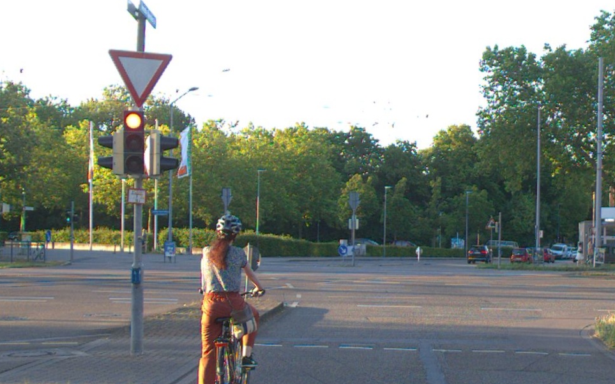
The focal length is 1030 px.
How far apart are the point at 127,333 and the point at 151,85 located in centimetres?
439

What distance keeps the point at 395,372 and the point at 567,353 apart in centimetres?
395

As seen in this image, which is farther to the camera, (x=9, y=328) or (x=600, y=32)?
(x=600, y=32)

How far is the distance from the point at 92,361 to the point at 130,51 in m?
3.97

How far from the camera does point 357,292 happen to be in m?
29.5

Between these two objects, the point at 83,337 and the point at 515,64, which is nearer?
the point at 83,337

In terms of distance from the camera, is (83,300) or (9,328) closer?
(9,328)

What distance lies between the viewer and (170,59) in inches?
569

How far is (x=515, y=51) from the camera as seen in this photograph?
68.3 m

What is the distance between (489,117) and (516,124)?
163 inches

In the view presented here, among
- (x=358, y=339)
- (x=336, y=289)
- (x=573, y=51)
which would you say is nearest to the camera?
(x=358, y=339)

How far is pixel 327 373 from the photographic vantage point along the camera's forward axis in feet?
42.0

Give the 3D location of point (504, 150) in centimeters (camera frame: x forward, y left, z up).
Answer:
(7008, -1351, 272)

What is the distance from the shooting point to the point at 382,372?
42.4 ft

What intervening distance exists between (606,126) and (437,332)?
162 feet

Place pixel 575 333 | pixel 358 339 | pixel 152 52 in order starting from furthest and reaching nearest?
pixel 575 333 → pixel 358 339 → pixel 152 52

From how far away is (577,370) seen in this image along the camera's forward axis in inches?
534

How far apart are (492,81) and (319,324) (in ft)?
166

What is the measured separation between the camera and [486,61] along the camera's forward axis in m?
67.6

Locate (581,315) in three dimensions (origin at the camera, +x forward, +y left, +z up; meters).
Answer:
(23.19, -6.30, -2.71)

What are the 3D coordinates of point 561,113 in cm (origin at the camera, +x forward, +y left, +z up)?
(6326, -1577, 470)

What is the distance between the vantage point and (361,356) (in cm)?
1451

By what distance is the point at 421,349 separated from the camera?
1571 centimetres
